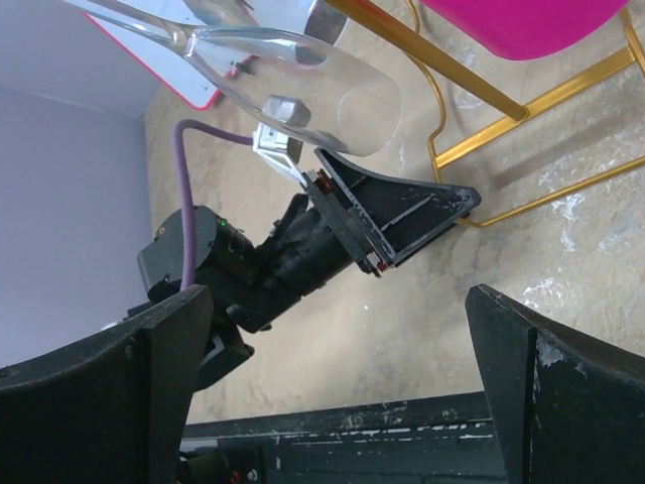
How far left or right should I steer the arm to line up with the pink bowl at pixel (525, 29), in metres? right: 0.067 m
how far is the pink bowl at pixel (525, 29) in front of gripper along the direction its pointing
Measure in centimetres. roughly 7.8 cm
